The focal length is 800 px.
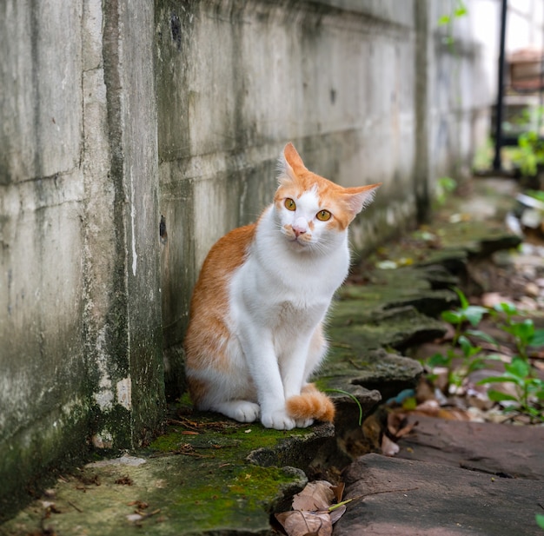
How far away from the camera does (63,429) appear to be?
2.62 meters

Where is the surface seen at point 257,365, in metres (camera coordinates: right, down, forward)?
(-0.06, 0.38, 3.13)

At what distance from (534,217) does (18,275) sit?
28.4ft

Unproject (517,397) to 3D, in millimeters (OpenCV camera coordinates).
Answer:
(1496, 789, 4891)

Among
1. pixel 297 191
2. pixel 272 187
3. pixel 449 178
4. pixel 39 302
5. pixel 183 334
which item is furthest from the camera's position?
pixel 449 178

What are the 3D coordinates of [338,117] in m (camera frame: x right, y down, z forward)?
(0.49, -1.11, 5.95)

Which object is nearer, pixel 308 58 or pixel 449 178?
pixel 308 58

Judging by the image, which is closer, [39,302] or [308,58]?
[39,302]

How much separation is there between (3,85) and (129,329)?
941 millimetres

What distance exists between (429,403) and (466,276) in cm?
251

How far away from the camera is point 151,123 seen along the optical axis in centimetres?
292

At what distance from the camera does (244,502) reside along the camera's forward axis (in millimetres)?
2469

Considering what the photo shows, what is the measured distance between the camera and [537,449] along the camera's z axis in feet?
12.7

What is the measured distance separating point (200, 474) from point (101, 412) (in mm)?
423

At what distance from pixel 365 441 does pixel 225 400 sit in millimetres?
909

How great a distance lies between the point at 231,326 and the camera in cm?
322

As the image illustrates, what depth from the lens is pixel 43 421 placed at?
2504 mm

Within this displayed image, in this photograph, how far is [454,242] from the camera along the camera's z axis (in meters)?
7.50

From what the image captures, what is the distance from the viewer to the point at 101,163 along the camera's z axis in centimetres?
271

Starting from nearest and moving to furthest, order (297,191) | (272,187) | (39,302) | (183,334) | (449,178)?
1. (39,302)
2. (297,191)
3. (183,334)
4. (272,187)
5. (449,178)

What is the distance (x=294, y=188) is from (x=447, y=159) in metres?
7.81

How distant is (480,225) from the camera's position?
8.41 metres
